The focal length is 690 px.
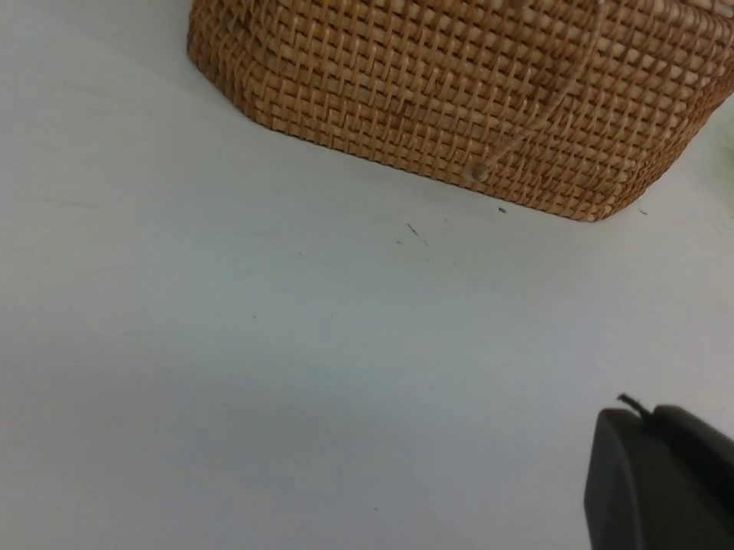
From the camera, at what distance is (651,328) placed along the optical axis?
327 mm

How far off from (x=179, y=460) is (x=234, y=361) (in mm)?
41

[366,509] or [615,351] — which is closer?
[366,509]

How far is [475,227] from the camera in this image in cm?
33.4

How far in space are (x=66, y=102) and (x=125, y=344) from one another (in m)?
0.122

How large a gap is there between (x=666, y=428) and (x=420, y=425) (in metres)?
0.145

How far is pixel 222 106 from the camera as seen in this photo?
0.324 metres

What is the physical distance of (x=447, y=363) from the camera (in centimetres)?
27.0

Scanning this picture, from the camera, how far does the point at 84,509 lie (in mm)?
182

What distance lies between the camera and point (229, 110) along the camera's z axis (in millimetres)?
324

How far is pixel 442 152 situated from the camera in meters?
0.319

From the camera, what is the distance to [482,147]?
0.315 metres

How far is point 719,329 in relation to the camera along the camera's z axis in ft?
1.126

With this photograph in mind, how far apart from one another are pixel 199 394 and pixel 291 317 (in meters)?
0.050

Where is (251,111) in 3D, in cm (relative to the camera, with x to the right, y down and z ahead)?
(-5.1, -7.3, 30.8)

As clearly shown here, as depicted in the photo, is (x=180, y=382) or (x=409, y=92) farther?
(x=409, y=92)

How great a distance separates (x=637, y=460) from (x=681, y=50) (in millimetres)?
238

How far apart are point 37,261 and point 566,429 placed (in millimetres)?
199

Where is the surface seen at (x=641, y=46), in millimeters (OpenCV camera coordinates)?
(110, -92, 280)

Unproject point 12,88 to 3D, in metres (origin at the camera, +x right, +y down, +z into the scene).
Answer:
(-0.141, -0.074, 0.279)

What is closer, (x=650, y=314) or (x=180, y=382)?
(x=180, y=382)
